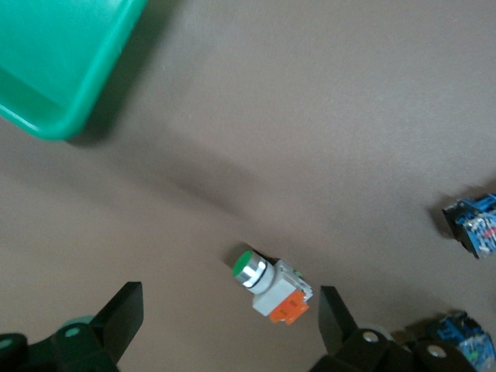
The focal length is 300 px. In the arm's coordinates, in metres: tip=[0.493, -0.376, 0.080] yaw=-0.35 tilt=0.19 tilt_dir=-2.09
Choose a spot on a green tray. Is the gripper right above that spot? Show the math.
Green tray: pixel (60, 46)
Spot straight below the gripper: (241, 236)
Offset right in the picture ≈ -0.121 m
Offset up in the picture ≈ 0.147 m
Picture right, in the arm's axes = (cos(yaw), sin(yaw)) = (cos(-0.35), sin(-0.35)) = (0.939, -0.343)
Picture up, in the arm's axes = (-sin(yaw), cos(yaw)) = (0.343, 0.939)
Move = offset right × picture right + offset up × picture up = -0.121 × (0.939, -0.343) + 0.147 × (0.343, 0.939) = (-0.063, 0.180) m
Target = tip + move = (0.493, -0.376) + (-0.063, 0.180) = (0.430, -0.196) m
Length of the move = √((-0.063)² + 0.180²) = 0.191 m
Lined up (within 0.02 m)? 0.191 ≥ 0.02, so no
